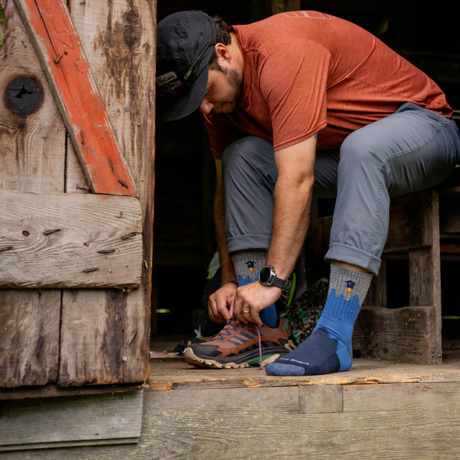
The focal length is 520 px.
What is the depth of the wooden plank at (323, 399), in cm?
151.5
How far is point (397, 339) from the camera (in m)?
2.213
